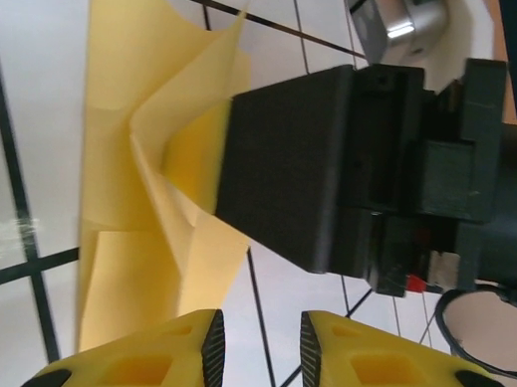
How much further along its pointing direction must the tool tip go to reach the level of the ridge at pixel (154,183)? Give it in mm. 64mm
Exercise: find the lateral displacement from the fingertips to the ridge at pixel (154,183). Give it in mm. 40mm left
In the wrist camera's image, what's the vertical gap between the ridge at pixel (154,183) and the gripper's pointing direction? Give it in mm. 7mm up
